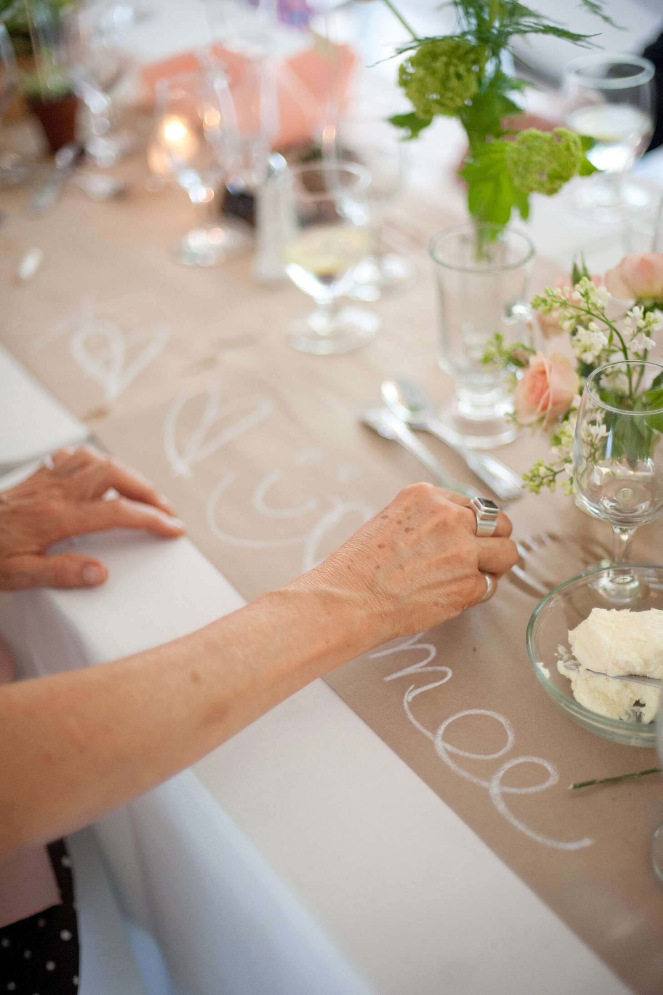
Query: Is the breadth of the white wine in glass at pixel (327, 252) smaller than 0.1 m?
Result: Yes
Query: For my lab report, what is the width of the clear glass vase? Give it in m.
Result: 0.061 m
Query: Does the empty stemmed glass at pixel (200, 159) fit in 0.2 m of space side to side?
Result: Yes
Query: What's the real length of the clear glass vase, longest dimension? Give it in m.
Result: 0.144 m
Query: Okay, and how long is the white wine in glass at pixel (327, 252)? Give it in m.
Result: 0.139 m
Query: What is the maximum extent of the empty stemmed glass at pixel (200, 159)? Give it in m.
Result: 0.160 m
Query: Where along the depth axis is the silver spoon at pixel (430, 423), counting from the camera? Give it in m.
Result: 0.853 m
